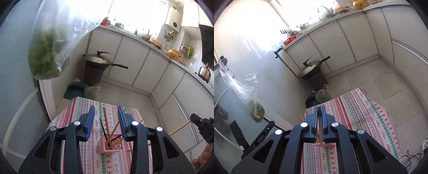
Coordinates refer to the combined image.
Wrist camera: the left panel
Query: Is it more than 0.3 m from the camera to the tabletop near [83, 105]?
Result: Yep
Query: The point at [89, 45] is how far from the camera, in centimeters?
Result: 98.4 cm
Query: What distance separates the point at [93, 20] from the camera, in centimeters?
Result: 14.4 cm
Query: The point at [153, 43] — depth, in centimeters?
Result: 102.5 cm
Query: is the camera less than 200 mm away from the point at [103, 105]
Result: Nope
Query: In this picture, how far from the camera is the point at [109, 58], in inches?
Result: 42.2 in
